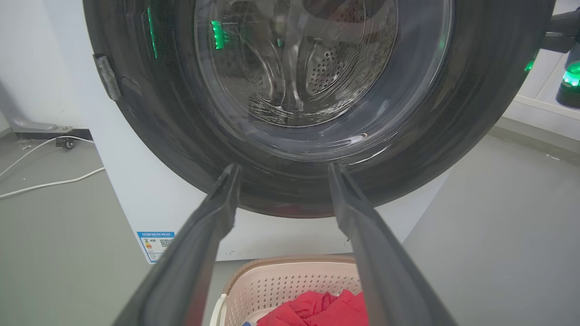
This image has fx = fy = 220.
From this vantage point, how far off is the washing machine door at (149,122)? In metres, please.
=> 0.262m
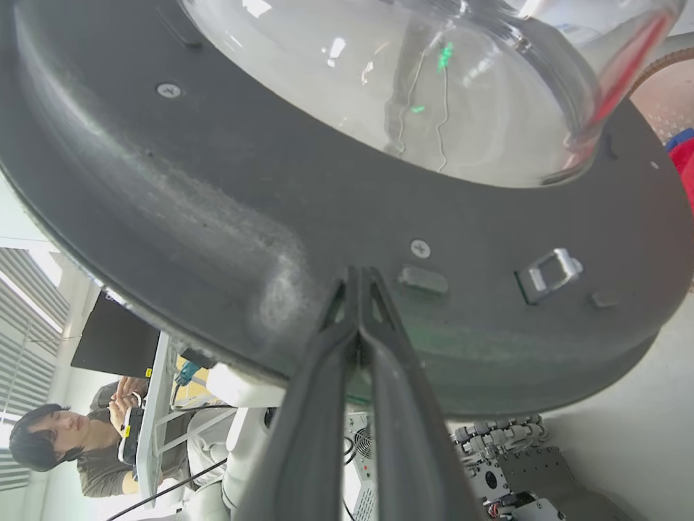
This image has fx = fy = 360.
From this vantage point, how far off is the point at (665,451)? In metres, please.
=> 0.467m
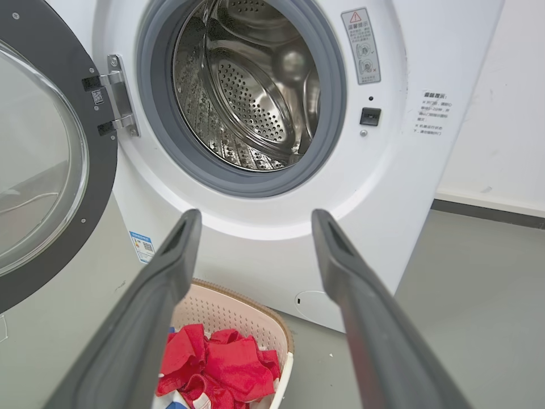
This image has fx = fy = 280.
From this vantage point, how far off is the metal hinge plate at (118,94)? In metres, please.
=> 0.464m
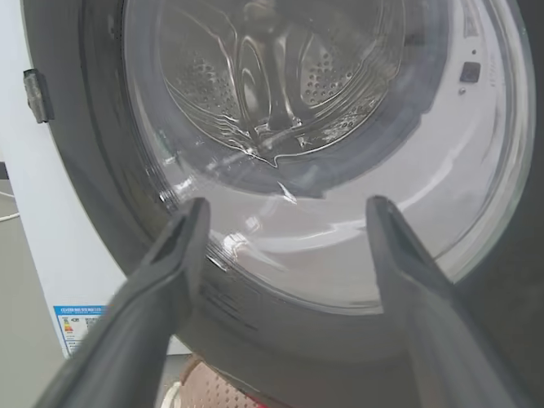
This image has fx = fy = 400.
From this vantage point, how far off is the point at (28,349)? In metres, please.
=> 0.664m
